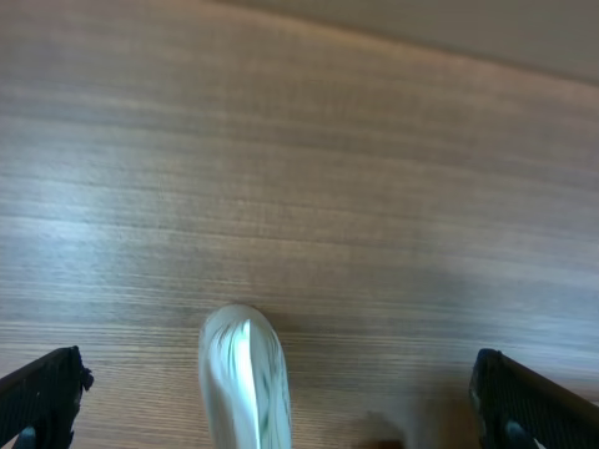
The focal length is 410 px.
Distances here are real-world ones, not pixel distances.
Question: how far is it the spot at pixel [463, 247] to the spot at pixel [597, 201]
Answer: 132 mm.

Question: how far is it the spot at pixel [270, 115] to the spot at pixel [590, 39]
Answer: 290 mm.

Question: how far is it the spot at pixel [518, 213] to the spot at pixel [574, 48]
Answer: 155 mm.

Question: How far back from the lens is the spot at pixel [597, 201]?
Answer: 359 mm.

